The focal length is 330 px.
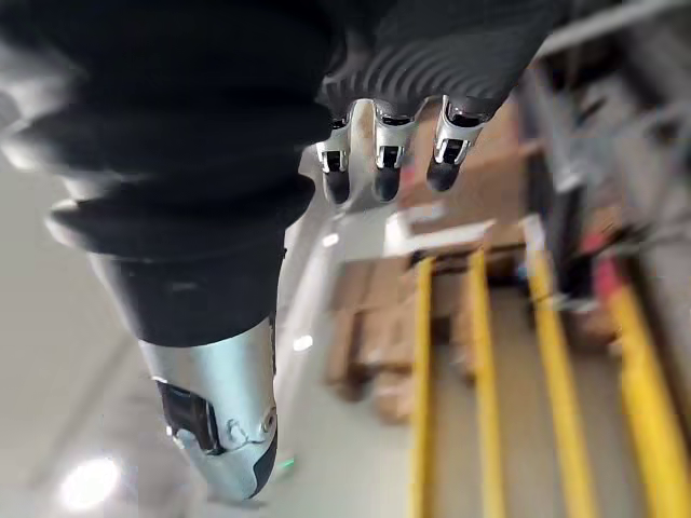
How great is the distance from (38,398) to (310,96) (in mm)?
1979

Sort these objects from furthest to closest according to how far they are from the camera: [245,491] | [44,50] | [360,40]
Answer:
[245,491]
[360,40]
[44,50]

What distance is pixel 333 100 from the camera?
0.083 metres

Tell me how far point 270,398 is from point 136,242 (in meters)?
0.046

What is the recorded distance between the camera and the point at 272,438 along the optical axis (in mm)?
83

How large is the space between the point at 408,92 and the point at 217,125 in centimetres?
4.6

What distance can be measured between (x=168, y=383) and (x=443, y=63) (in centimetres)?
8.8

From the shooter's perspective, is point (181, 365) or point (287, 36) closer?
point (287, 36)

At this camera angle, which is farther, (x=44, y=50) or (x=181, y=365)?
(x=181, y=365)

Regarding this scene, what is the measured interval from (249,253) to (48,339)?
1952 millimetres

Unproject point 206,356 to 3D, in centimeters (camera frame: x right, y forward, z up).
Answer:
(-2.6, 6.7, -1.8)

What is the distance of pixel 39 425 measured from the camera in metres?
1.407

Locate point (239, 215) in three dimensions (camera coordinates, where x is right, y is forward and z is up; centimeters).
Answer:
(-1.6, 5.5, 0.9)

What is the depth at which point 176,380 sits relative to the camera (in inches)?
2.86

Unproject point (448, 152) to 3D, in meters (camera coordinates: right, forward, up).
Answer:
(0.047, 0.139, 0.050)

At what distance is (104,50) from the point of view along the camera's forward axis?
3.8cm

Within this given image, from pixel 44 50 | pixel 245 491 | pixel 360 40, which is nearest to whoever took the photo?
pixel 44 50

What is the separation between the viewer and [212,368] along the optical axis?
68 millimetres

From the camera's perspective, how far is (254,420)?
0.251 feet

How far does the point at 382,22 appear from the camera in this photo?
0.157 feet

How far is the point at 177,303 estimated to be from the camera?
0.206ft
